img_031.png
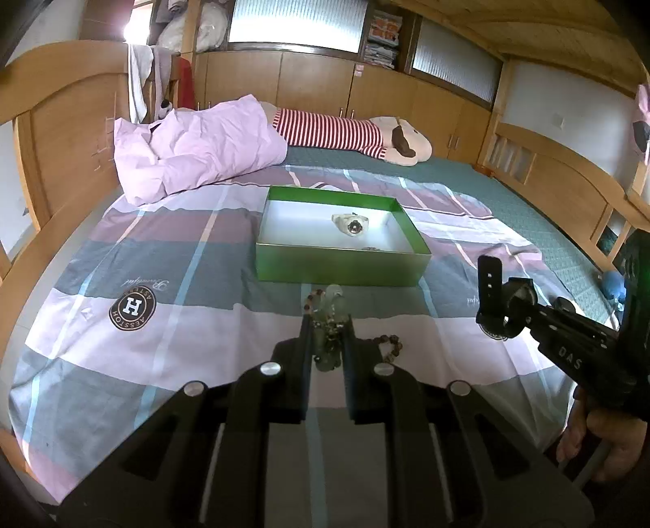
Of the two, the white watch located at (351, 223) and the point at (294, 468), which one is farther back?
The white watch located at (351, 223).
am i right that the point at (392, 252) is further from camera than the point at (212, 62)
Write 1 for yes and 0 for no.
0
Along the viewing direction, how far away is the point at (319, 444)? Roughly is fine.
20 centimeters.
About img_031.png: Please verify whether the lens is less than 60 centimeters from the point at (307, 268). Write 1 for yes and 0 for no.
1
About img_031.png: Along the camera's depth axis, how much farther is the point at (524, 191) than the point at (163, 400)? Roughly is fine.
93 centimeters.
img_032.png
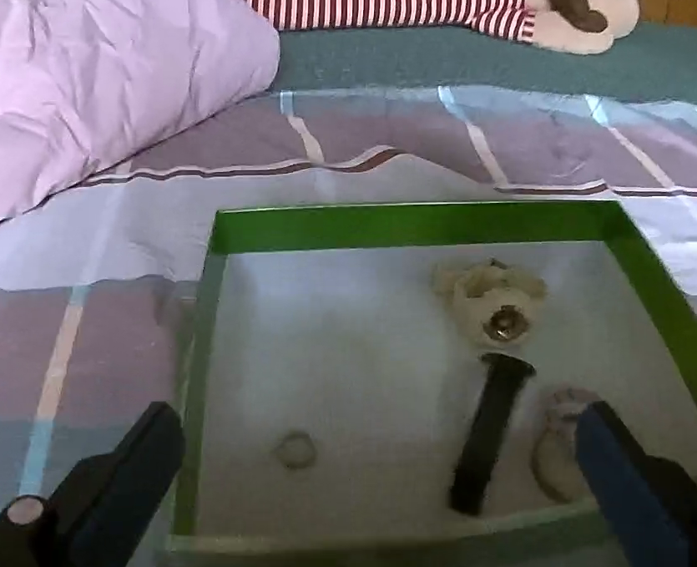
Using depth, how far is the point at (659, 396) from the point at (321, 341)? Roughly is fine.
22 centimeters.
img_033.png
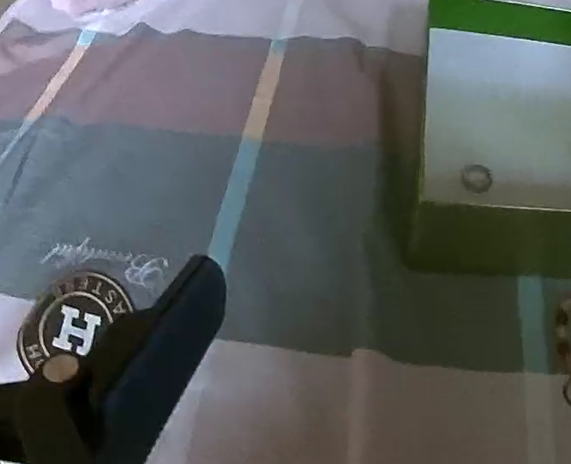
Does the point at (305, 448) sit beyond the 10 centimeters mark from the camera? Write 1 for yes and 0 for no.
1
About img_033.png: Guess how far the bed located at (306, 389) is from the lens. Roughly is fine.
28 centimeters.
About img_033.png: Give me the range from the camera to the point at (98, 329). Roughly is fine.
30 centimeters.
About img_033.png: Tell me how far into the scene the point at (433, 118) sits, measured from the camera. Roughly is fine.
38 centimeters.
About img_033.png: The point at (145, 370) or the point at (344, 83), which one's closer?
The point at (145, 370).
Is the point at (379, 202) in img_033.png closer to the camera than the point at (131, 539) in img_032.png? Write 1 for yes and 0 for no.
0
